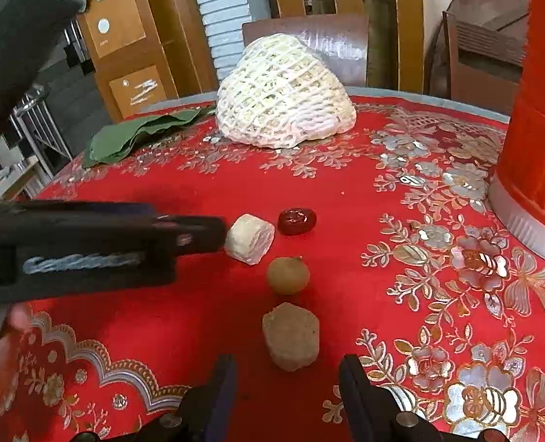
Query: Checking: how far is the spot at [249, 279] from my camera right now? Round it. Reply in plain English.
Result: From where the picture was taken, the spot at [249, 279] is about 8 inches away.
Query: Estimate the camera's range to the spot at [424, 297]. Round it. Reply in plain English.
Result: The depth of the spot at [424, 297] is 6 inches.
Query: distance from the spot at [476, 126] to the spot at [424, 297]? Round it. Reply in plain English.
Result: The Euclidean distance from the spot at [476, 126] to the spot at [424, 297] measures 13 inches.
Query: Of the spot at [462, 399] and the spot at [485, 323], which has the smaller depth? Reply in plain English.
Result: Looking at the spot at [462, 399] and the spot at [485, 323], the camera sits closer to the spot at [462, 399].
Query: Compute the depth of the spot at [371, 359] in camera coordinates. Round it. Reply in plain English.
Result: As far as I can tell, the spot at [371, 359] is 6 inches from the camera.
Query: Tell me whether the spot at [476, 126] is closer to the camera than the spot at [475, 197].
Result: No
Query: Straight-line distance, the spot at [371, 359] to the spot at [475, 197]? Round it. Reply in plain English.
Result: Straight-line distance, the spot at [371, 359] to the spot at [475, 197]: 7 inches.
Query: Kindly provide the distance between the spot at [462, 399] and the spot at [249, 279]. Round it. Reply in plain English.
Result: Straight-line distance, the spot at [462, 399] to the spot at [249, 279]: 6 inches.
